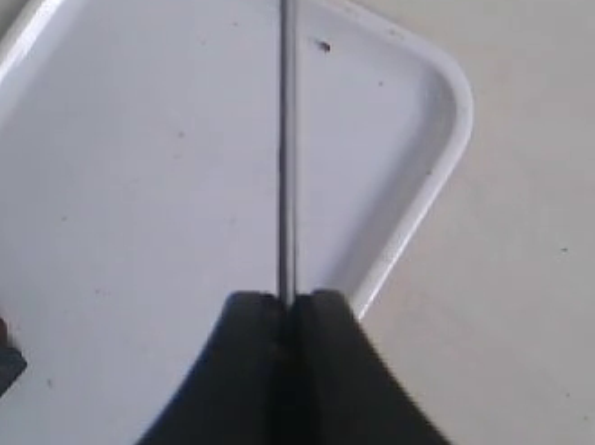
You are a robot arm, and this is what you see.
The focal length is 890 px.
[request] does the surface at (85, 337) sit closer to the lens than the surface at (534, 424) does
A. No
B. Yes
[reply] A
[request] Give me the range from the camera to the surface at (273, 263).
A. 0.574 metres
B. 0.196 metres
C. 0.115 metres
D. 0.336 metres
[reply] D
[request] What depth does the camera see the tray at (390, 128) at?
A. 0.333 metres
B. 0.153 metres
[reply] A
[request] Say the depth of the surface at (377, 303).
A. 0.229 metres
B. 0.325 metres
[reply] B
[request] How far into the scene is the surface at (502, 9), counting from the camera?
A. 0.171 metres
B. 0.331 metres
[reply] B
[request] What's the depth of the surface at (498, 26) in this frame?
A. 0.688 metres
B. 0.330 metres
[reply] B
